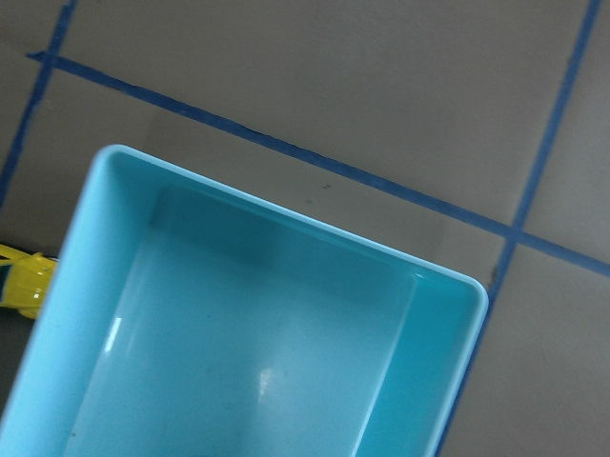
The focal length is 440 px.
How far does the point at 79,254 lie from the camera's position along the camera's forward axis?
0.896ft

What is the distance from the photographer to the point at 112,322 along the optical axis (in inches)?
14.10

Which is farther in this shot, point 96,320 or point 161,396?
point 161,396

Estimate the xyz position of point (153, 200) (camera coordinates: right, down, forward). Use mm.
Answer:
(-123, -22, 357)

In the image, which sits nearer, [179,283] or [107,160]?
[107,160]

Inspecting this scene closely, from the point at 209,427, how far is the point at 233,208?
0.182m

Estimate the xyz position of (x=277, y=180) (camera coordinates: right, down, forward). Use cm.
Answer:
(-2.3, -3.9, 36.5)

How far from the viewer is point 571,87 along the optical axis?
0.373 m

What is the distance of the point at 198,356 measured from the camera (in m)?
0.361

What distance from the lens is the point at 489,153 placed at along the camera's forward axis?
37.0 centimetres

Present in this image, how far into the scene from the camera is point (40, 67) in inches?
14.11

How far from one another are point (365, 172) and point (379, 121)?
0.146 feet

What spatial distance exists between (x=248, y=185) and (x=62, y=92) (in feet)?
0.554

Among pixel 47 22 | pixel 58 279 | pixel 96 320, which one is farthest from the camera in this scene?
pixel 47 22

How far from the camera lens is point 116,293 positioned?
0.352 m

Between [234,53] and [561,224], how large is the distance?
0.309 m

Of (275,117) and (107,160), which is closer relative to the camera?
(107,160)

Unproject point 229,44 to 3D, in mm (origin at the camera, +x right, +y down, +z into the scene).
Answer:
(-63, -151, 364)

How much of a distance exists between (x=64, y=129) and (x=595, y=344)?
1.570ft

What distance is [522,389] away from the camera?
372 millimetres

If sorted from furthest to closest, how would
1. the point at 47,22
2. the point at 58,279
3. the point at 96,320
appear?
the point at 47,22
the point at 96,320
the point at 58,279

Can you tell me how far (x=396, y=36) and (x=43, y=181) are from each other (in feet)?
1.033

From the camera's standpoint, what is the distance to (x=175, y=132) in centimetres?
36.2
